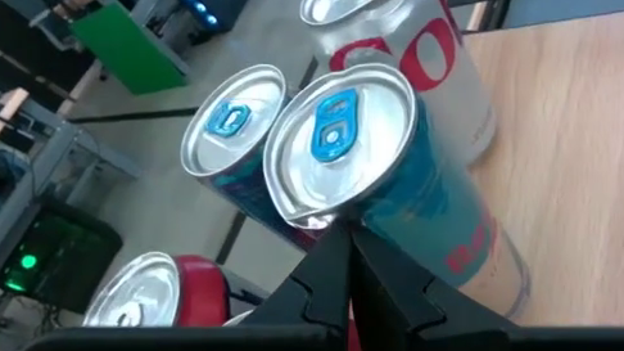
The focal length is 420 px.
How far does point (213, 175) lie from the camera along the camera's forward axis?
0.140 metres

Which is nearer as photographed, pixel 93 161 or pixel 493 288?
pixel 493 288

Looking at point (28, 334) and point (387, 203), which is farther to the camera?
point (28, 334)

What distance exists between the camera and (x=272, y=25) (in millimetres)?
2684

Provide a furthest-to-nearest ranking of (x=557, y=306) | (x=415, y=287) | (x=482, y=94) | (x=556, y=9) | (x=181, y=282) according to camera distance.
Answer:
(x=556, y=9) → (x=482, y=94) → (x=557, y=306) → (x=181, y=282) → (x=415, y=287)

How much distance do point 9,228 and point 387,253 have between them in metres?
2.499

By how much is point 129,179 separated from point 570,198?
2.820m

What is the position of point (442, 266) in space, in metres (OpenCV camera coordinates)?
(0.041, 0.029, 0.131)

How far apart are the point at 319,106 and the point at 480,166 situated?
5.37 inches

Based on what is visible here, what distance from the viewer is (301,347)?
3.4 cm

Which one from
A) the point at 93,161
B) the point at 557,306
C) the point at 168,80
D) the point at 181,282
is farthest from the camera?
the point at 168,80

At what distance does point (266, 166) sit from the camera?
127 millimetres

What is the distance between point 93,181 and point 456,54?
9.412 ft

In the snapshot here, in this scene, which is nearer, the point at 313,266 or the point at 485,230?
the point at 313,266

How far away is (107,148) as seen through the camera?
241.4cm

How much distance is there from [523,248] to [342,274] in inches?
6.00

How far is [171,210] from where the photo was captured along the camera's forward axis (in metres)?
2.194

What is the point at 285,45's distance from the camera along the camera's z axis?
2.432m

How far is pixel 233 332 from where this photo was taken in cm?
3.5

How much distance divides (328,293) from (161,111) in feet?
10.244

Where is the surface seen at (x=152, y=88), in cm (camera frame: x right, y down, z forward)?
(-116.7, -63.7, 300.2)

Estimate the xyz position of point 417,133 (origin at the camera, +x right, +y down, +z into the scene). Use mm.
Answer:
(27, -11, 108)

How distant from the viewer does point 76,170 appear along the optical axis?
2.401 metres
